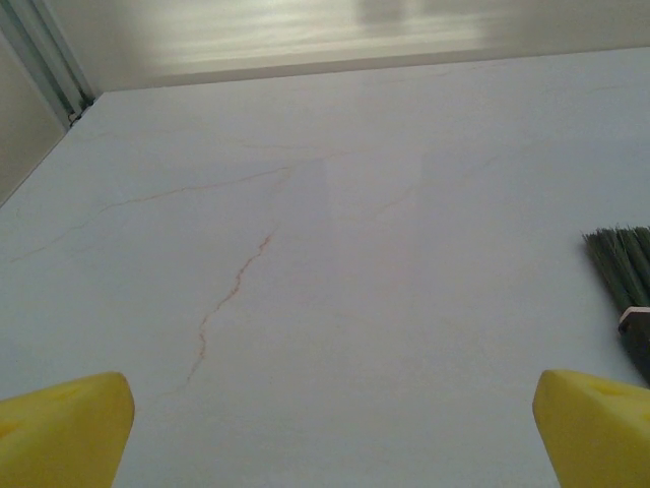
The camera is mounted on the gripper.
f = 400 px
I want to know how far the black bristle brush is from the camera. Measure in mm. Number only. 197
